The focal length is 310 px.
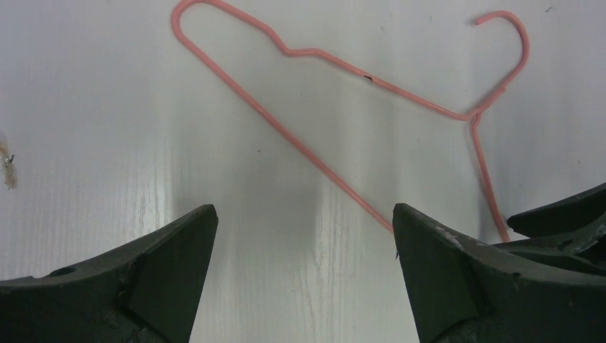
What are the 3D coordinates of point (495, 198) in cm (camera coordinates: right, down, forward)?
(15.0, 2.1, 24.5)

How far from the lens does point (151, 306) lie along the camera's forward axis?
8.6 centimetres

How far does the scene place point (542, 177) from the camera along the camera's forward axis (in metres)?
0.259

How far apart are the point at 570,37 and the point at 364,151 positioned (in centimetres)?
22.8

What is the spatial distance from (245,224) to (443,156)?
6.08 inches

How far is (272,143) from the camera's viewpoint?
201 millimetres

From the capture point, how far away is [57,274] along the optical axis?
0.075 m

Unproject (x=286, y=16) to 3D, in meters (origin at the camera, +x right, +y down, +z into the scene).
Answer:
(-0.015, -0.105, 0.207)

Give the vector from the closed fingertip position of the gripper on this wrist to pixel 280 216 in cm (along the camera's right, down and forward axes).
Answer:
(-1.6, 1.0, 5.2)

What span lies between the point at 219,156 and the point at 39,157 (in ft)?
0.313

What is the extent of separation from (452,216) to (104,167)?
23.7cm

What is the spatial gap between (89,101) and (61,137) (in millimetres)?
25

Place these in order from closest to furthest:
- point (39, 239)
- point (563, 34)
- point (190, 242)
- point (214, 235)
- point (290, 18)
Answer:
point (190, 242) < point (214, 235) < point (39, 239) < point (290, 18) < point (563, 34)

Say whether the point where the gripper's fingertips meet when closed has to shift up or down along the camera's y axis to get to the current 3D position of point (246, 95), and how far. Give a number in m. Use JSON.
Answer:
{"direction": "up", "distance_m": 0.068}

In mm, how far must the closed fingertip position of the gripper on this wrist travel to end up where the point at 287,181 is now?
56

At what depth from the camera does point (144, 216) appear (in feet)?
0.591

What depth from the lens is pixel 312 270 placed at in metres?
0.205

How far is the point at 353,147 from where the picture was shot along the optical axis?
0.215m

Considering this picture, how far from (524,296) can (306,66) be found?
0.599 ft

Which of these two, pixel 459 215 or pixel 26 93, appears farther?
pixel 459 215

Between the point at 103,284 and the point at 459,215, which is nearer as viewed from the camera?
the point at 103,284

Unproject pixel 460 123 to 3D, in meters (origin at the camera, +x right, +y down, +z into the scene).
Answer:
(0.119, -0.038, 0.239)

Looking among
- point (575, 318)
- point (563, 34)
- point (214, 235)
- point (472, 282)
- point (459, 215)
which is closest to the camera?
point (575, 318)

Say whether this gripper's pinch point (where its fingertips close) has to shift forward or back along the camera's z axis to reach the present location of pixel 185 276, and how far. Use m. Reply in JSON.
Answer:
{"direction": "back", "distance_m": 0.040}

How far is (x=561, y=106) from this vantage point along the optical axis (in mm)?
267

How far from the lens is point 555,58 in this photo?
26.7 centimetres

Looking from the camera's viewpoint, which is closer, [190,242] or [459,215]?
[190,242]
